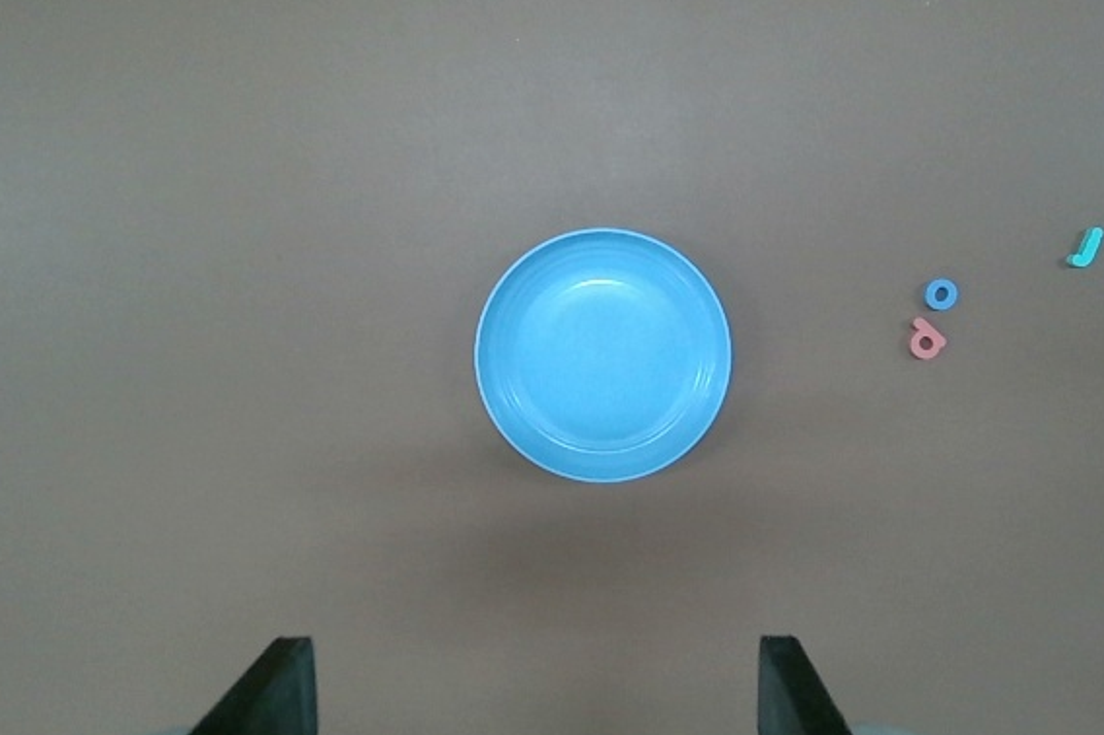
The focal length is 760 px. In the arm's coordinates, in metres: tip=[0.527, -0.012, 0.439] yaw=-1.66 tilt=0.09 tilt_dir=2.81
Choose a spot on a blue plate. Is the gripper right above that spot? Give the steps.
Blue plate: at (603, 354)
Going straight down, the gripper lands at: (586, 348)
Error right in the picture ≈ 0.013 m
Error up in the picture ≈ -0.006 m
Picture right, in the arm's axes = (cos(yaw), sin(yaw)) = (cos(-1.66), sin(-1.66)) = (-0.089, -0.996)
Picture up, in the arm's axes = (-sin(yaw), cos(yaw)) = (0.996, -0.089)
Move = error right × picture right + error up × picture up = 0.013 × (-0.089, -0.996) + (-0.006) × (0.996, -0.089) = (-0.007, -0.012) m
Goal = tip + move = (0.527, -0.012) + (-0.007, -0.012) = (0.520, -0.024) m
Length of the move = √((-0.007)² + (-0.012)²) = 0.014 m
Lined up (within 0.02 m)? 0.014 < 0.02, so yes
